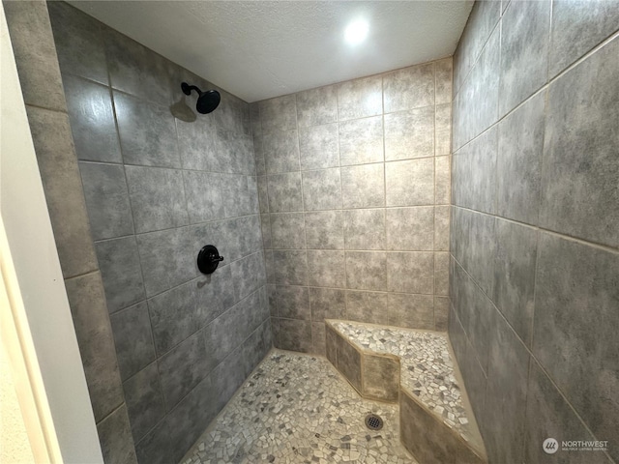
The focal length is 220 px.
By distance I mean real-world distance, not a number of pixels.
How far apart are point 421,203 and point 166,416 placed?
192cm

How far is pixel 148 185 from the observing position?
1083 mm

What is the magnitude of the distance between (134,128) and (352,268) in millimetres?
1558

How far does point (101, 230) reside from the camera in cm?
90

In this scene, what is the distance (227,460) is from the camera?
4.04 ft

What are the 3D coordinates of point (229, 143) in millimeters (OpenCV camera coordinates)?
(-575, -637, 1619)

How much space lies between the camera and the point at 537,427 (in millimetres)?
549

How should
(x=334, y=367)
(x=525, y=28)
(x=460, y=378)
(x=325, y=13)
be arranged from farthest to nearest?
(x=334, y=367) > (x=460, y=378) > (x=325, y=13) > (x=525, y=28)

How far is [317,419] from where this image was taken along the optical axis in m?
1.43

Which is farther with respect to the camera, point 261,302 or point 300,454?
point 261,302

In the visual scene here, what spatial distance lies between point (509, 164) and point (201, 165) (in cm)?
147

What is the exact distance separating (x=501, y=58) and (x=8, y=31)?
1.16 metres

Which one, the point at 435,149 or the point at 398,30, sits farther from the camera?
the point at 435,149

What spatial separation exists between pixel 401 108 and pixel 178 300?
5.90 feet

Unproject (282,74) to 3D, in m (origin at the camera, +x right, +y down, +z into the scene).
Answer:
(-0.17, -1.02, 1.46)

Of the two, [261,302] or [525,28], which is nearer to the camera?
[525,28]

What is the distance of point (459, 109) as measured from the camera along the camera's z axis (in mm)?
1235

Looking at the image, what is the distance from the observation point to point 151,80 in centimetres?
111

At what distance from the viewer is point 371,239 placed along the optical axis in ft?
5.53

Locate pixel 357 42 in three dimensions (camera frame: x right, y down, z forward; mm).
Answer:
(252, -999, 1182)

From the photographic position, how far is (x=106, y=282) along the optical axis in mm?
906

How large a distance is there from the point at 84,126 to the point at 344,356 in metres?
1.94

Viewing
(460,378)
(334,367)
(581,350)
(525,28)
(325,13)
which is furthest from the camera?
(334,367)
